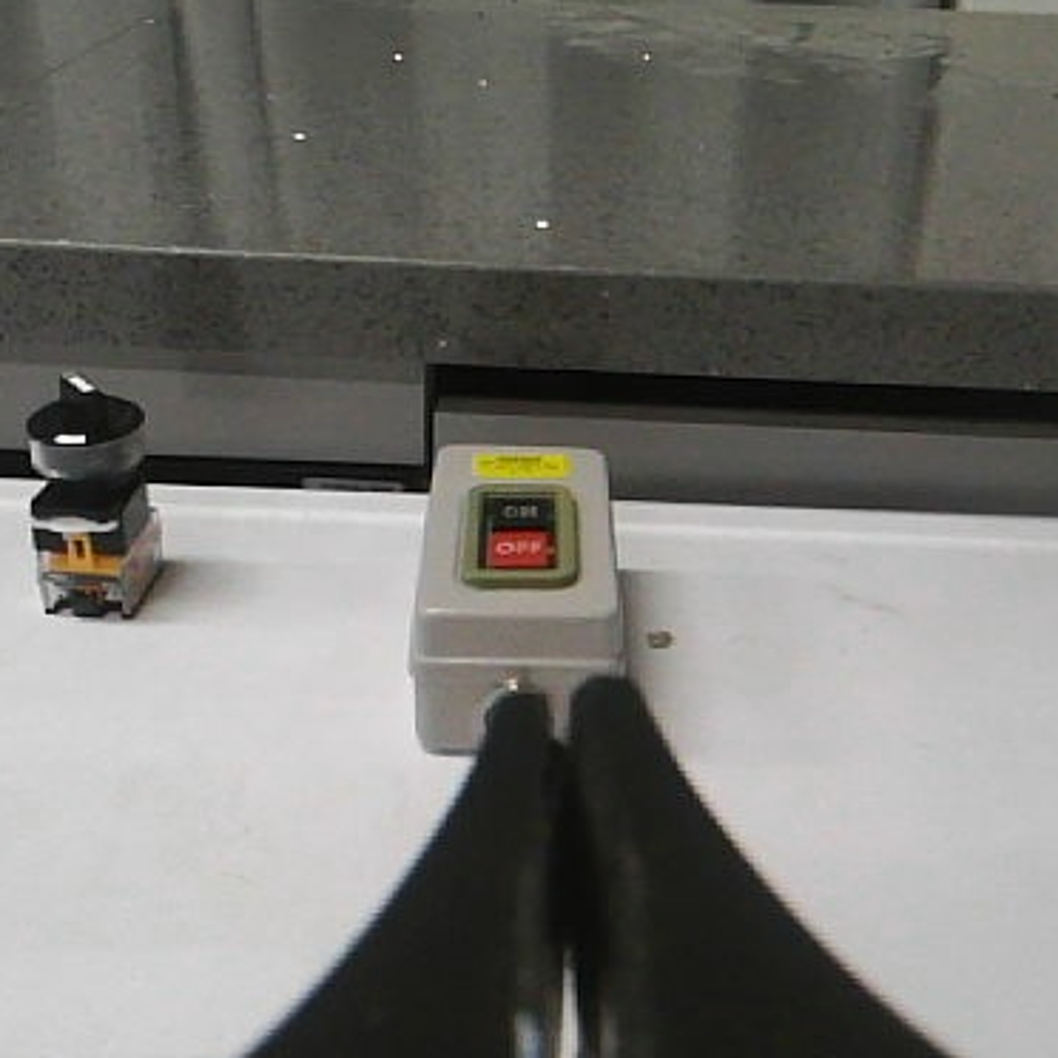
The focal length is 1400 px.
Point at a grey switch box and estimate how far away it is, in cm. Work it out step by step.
Pixel: (516, 573)
Edges: (416, 600), (618, 600)
Span in the image = 618 - 416 = 202 px
Real span ≈ 5.6 cm
Depth = focal length · real span / span in the image = 1400 · 5.6 / 202 = 38.8 cm
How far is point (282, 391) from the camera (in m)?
0.531
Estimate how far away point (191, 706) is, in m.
0.416
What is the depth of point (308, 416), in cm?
53.7
